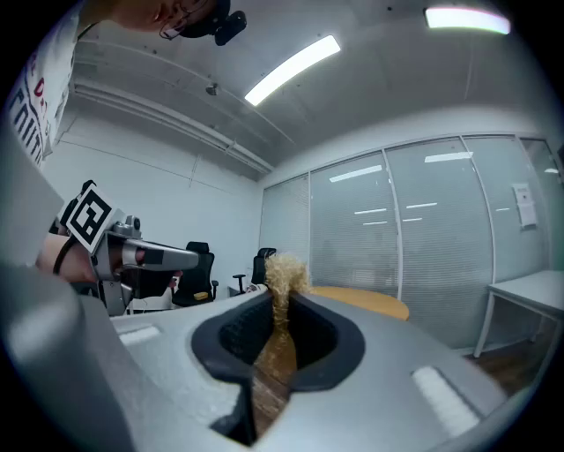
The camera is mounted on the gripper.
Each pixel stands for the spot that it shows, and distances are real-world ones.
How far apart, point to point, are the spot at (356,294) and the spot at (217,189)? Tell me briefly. About 2.63 meters.
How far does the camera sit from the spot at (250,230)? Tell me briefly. Close to 2.68 meters.
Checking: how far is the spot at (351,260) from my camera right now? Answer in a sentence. The depth is 1.47 meters.
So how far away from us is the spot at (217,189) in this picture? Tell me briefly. 2.30 meters, roughly.
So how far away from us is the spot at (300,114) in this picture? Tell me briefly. Depth: 2.02 meters.
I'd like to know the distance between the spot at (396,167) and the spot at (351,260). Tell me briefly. Estimated: 1.28 meters.
